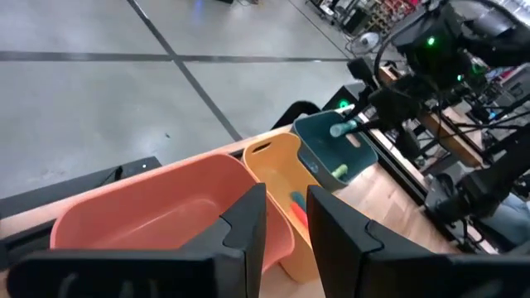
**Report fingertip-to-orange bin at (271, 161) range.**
roughly 34.9 centimeters

